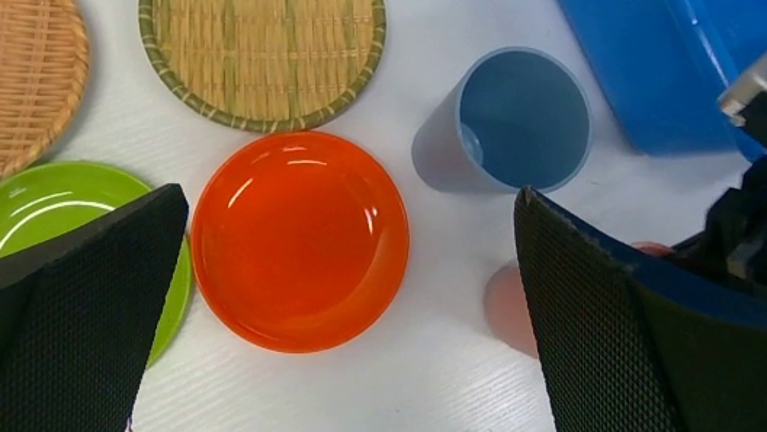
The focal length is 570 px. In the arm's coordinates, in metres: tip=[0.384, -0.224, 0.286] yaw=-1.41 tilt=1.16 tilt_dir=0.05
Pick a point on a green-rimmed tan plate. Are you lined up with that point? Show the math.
Green-rimmed tan plate: pixel (263, 15)
Spot straight below the gripper: (271, 252)
Offset right in the image ≈ -0.014 m
Offset up in the image ≈ 0.174 m
Image right, in the arm's axes = (cos(yaw), sin(yaw)) = (cos(-1.41), sin(-1.41)) = (0.160, -0.987)
Image up, in the arm's axes = (-sin(yaw), cos(yaw)) = (0.987, 0.160)
Move = offset right × image right + offset up × image up = -0.014 × (0.160, -0.987) + 0.174 × (0.987, 0.160) = (0.169, 0.042) m
Goal = tip + move = (0.384, -0.224) + (0.169, 0.042) = (0.553, -0.182) m
Length of the move = √(0.169² + 0.042²) = 0.174 m
Lined up (within 0.02 m)? 0.174 ≥ 0.02, so no
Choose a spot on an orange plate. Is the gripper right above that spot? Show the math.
Orange plate: pixel (299, 240)
Spot straight below the gripper: (271, 252)
Offset right in the image ≈ 0.020 m
Offset up in the image ≈ 0.009 m
Image right, in the arm's axes = (cos(yaw), sin(yaw)) = (cos(-1.41), sin(-1.41)) = (0.160, -0.987)
Image up, in the arm's axes = (-sin(yaw), cos(yaw)) = (0.987, 0.160)
Move = offset right × image right + offset up × image up = 0.020 × (0.160, -0.987) + 0.009 × (0.987, 0.160) = (0.012, -0.018) m
Goal = tip + move = (0.384, -0.224) + (0.012, -0.018) = (0.396, -0.242) m
Length of the move = √(0.012² + (-0.018)²) = 0.022 m
Lined up (within 0.02 m)? 0.022 ≥ 0.02, so no
